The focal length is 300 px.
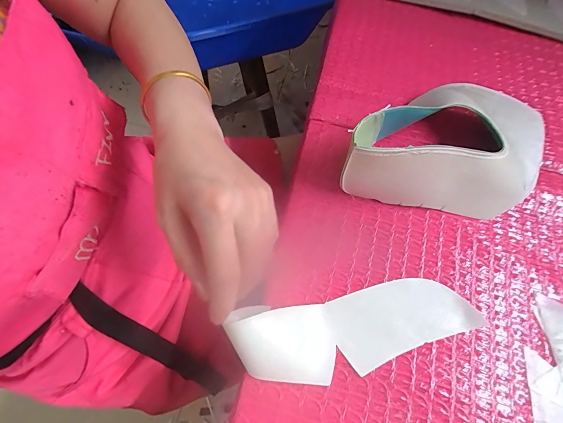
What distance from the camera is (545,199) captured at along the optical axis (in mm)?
325

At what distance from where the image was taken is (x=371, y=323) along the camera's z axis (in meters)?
0.26

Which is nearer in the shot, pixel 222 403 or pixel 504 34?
pixel 504 34

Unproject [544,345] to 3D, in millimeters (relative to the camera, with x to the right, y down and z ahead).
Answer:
(229, 117, 263)

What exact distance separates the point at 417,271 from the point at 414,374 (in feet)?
0.29

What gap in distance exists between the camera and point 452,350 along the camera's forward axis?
0.26 m

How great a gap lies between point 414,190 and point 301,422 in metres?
0.23

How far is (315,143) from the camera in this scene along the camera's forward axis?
355mm

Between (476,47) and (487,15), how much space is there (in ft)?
0.19

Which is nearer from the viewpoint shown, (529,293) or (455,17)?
(529,293)

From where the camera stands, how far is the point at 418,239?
0.997ft

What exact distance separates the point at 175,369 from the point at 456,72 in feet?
1.75

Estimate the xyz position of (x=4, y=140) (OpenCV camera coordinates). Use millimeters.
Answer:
(-152, -39, 164)

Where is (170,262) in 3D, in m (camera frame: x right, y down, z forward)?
(-0.127, 0.058, 0.343)

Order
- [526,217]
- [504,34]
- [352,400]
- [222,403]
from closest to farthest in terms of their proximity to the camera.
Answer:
[352,400]
[526,217]
[504,34]
[222,403]

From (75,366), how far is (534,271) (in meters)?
0.46

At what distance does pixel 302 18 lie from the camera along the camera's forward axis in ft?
2.76

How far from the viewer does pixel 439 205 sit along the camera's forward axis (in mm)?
311

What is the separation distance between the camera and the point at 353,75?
407 millimetres

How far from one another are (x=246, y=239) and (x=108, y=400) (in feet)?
1.01

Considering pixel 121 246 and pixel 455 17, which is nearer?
pixel 121 246

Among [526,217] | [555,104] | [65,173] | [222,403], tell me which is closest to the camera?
[65,173]

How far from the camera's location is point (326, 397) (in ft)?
0.79
